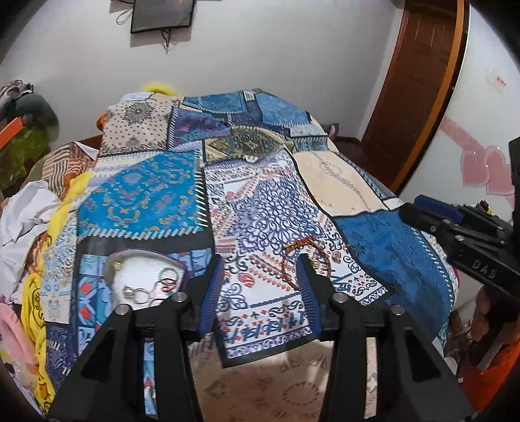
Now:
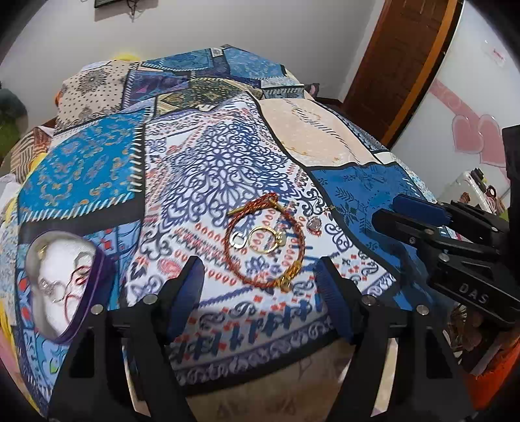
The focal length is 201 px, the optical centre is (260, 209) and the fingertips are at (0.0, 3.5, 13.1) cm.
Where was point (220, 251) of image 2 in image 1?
[279, 270]
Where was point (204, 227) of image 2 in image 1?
[268, 255]
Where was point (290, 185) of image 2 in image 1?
[321, 230]
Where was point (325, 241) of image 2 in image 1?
[343, 266]
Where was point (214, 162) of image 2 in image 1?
[271, 212]
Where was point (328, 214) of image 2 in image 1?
[345, 249]
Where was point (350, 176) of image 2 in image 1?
[362, 222]
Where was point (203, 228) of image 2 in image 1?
[267, 255]
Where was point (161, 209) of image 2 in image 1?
[237, 241]
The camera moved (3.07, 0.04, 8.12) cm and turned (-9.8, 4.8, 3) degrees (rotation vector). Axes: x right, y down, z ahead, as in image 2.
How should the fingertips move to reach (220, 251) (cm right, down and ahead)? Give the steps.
Match in image 1: (279, 270)
Lens distortion: small
Corrected for the turn = (279, 270) rotated by (9.8, -4.8, -3) degrees = (264, 233)
Disparity in x = 264 - 220 = 44 px
Pixels from centre = 264 - 260 = 4 px
Depth = (focal length × move right - pixels from centre × move ahead) / disparity = (201 × 3.07 - 4 × 8.12) / 44 = (617.07 - 32.48) / 44 = 584.59 / 44 = 13.3 cm
Right of the camera = (x - centre x) × depth / focal length = (220 - 260) × 13.3 / 201 = -2.6 cm
Down from the camera = (y - centre y) × depth / focal length = (251 - 209) × 13.3 / 201 = 2.8 cm
Offset = (right, down, depth) - fingertips = (-2.6, 2.8, 13.3) - (0.0, 3.5, 13.1) = (-2.6, -0.7, 0.2) cm
Between the fingers? maybe
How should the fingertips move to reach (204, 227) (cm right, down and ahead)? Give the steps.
Match in image 1: (268, 255)
Lens distortion: small
Corrected for the turn = (268, 255) rotated by (9.8, -4.8, -3) degrees = (253, 220)
Disparity in x = 253 - 204 = 49 px
Pixels from centre = 253 - 260 = -7 px
Depth = (focal length × move right - pixels from centre × move ahead) / disparity = (201 × 3.07 - (-7) × 8.12) / 49 = (617.07 - (-56.84)) / 49 = 673.91 / 49 = 13.8 cm
Right of the camera ≈ -4.0 cm
Down from the camera ≈ 1.3 cm
Offset = (right, down, depth) - fingertips = (-4.0, 1.3, 13.8) - (0.0, 3.5, 13.1) = (-4.0, -2.2, 0.7) cm
Between the fingers? no
